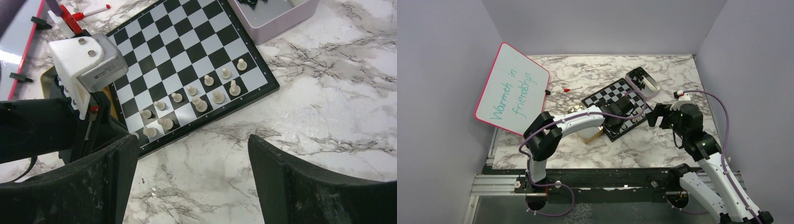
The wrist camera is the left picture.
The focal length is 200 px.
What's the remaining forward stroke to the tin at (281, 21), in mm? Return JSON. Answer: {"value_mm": 229}
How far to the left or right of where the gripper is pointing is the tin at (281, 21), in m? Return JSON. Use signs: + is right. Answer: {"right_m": 0.132}
